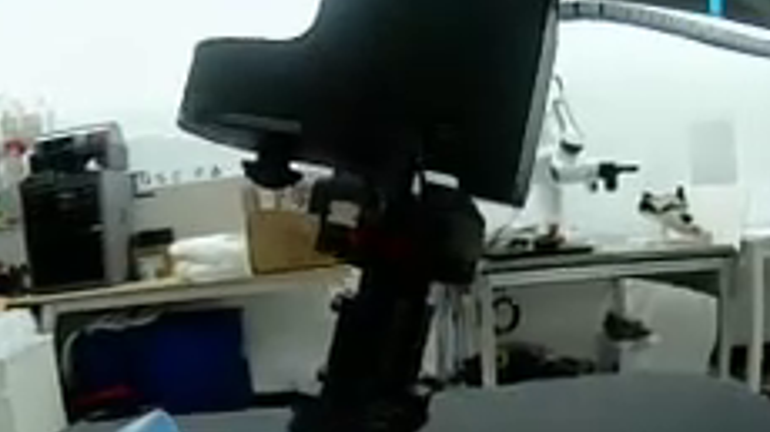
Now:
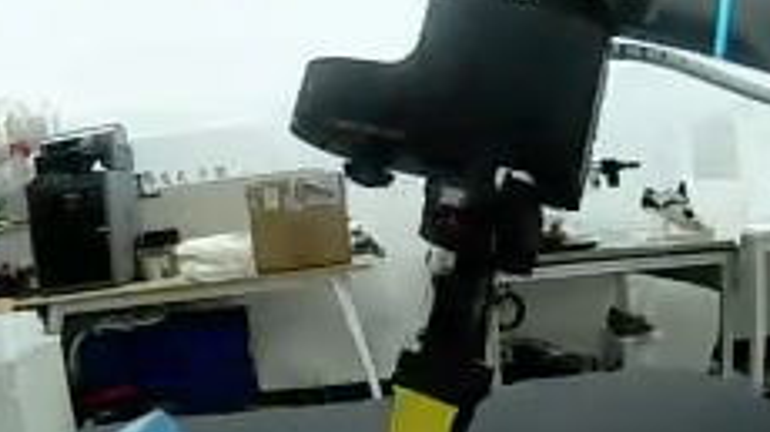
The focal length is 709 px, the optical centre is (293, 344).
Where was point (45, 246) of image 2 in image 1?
[39, 244]
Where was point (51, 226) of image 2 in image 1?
[45, 224]
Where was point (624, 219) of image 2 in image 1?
[621, 223]
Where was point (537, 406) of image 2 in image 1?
[533, 408]
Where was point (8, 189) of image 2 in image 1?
[2, 187]
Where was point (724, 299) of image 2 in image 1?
[722, 305]
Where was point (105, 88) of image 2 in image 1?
[99, 86]
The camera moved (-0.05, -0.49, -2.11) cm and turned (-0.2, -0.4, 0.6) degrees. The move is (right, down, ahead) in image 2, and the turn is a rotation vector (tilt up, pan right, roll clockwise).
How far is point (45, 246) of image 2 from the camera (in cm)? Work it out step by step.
Same point in image 1: (39, 244)
Lens distortion: too large to triangulate
Depth ≈ 271.2 cm
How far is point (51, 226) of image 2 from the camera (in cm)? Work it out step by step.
Same point in image 1: (45, 224)
Lens distortion: too large to triangulate
Depth ≈ 268.8 cm
